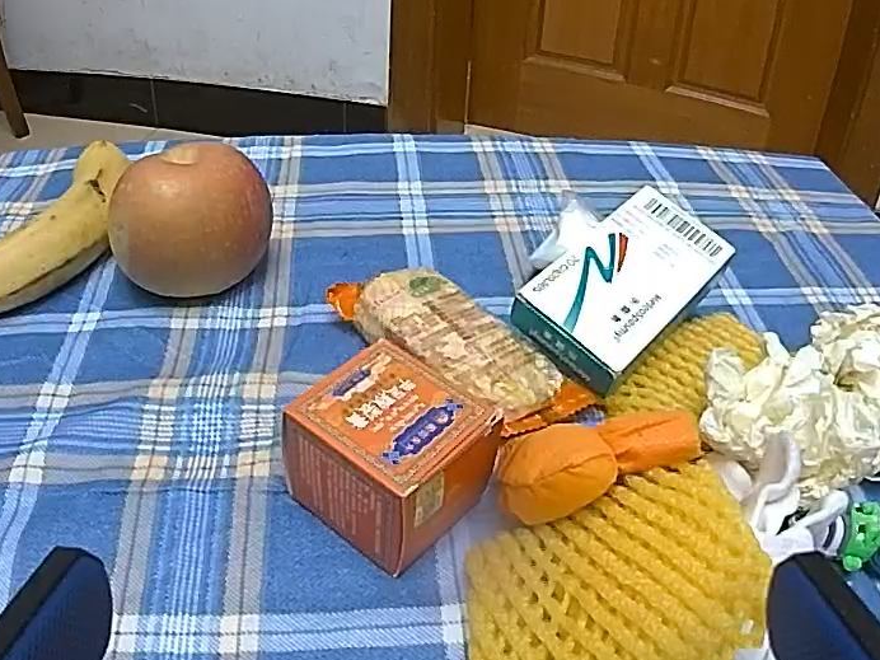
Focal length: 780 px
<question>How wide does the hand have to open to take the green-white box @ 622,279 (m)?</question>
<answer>0.045 meters</answer>
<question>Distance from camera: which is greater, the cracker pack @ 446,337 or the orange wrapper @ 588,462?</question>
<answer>the cracker pack</answer>
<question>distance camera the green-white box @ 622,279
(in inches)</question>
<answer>11.5 inches</answer>
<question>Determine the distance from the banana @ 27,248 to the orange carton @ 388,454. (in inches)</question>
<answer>8.0 inches</answer>
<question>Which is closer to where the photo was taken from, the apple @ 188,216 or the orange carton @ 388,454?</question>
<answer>the orange carton</answer>
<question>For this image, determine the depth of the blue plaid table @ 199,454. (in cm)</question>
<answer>26.5 centimeters</answer>
